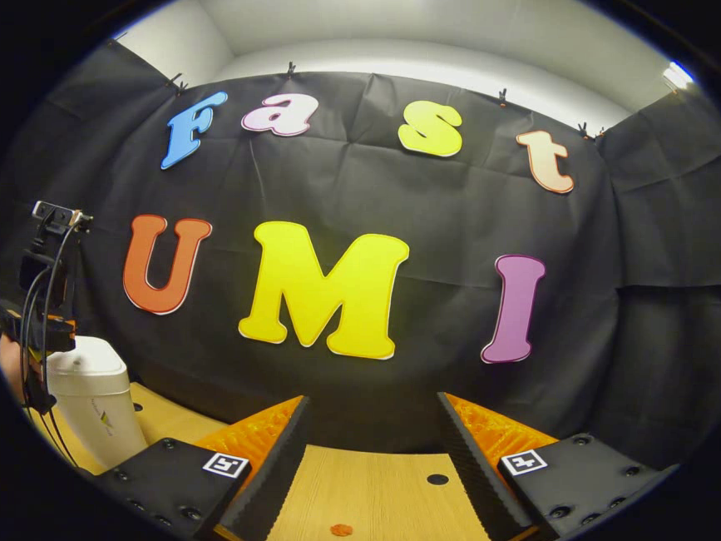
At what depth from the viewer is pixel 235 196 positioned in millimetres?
637

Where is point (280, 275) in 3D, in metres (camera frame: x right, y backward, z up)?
(-0.184, -0.595, -0.013)

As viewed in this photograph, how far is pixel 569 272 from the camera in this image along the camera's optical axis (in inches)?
23.25

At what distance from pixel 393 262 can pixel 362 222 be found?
13.1cm

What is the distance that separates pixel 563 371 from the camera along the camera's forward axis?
0.545 meters

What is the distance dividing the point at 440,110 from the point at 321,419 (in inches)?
44.00

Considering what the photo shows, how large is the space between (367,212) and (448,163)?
30.3 cm

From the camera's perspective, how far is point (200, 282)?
59.2 centimetres

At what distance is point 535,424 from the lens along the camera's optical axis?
0.532 m

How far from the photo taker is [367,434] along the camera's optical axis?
575 mm

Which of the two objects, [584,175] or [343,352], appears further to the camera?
[584,175]

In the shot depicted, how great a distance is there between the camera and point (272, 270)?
59.7 cm

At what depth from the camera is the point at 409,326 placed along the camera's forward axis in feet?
1.896

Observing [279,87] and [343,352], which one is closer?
[343,352]

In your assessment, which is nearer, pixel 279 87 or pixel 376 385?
pixel 376 385

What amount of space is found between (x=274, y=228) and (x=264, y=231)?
2.5 cm

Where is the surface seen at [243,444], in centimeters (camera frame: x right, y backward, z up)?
(-5.1, -8.2, -8.3)

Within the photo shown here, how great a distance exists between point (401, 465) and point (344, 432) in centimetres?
19.8

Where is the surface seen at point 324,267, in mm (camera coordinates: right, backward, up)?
(-81, -601, 8)

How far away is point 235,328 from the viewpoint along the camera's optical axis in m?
0.576

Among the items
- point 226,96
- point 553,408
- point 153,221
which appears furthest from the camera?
point 226,96

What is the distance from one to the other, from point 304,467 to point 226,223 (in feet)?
2.397

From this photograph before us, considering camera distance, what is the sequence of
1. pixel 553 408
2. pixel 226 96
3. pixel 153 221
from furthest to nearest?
1. pixel 226 96
2. pixel 153 221
3. pixel 553 408
